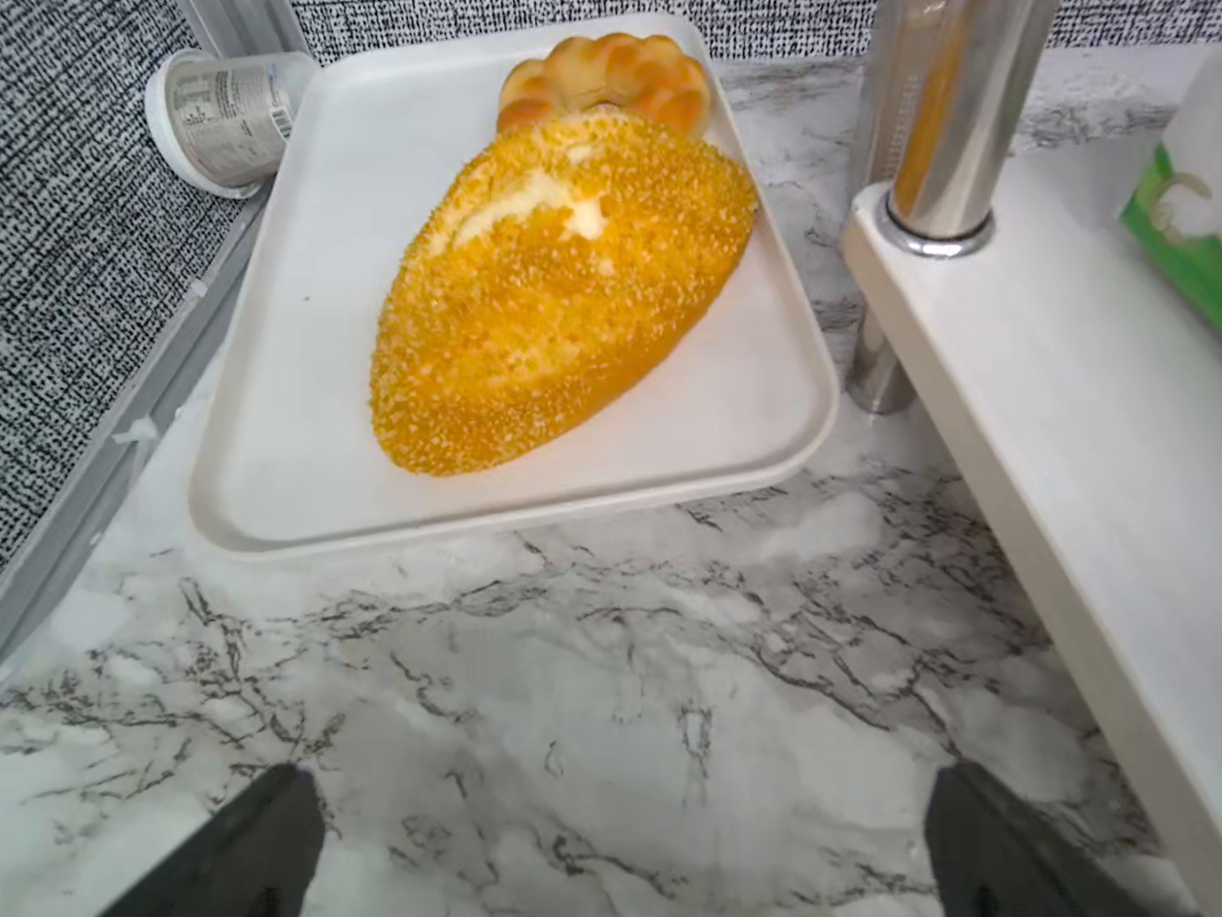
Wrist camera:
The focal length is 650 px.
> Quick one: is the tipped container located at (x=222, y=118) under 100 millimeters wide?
Yep
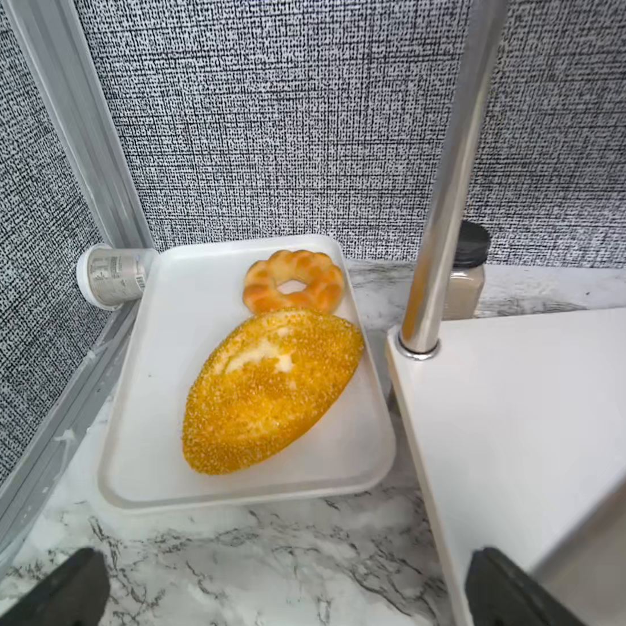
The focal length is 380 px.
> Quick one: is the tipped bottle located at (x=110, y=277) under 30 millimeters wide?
Nope
